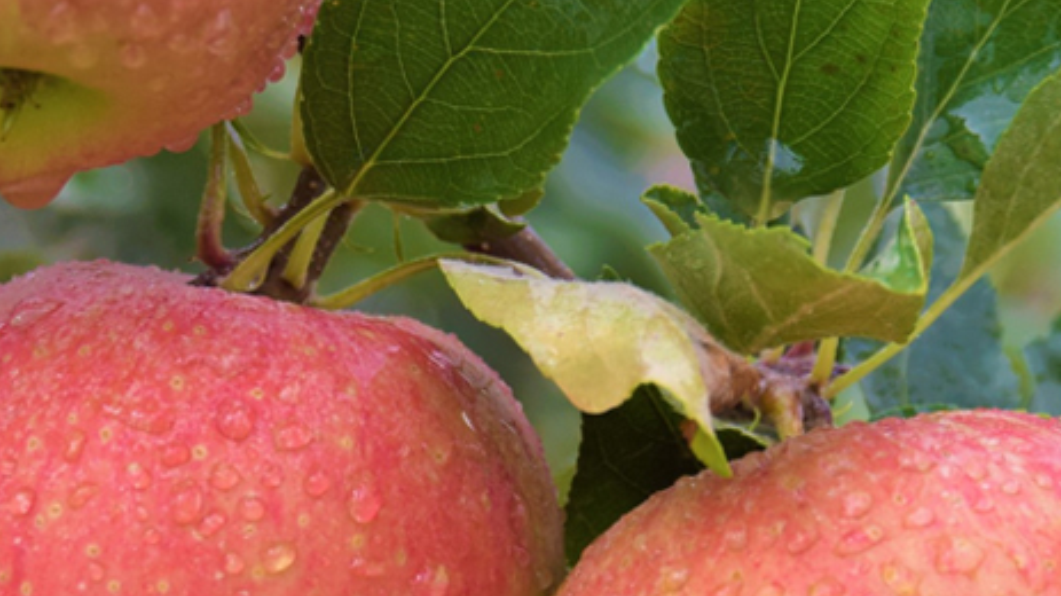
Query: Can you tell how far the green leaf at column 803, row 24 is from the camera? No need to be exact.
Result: about 31 cm
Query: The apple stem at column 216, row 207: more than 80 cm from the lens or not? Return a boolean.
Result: false
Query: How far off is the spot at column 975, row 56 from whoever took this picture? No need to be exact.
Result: about 33 cm
